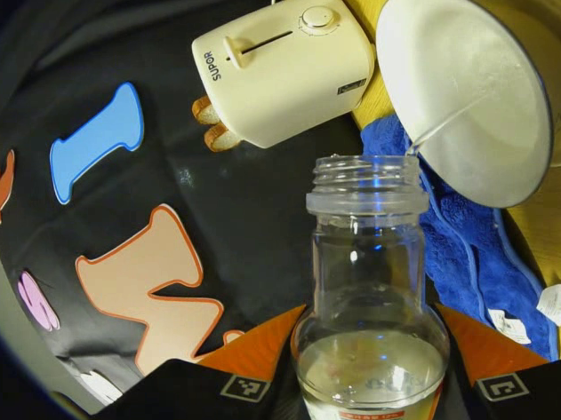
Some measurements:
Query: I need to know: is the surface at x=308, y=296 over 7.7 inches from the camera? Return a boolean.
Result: true
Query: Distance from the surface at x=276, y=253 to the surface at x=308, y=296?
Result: About 3.7 inches.
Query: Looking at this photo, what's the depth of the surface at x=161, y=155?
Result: Around 19.2 inches.
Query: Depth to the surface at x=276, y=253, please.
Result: That's 17.7 inches.
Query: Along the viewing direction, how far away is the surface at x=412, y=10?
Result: Depth: 2.8 inches.
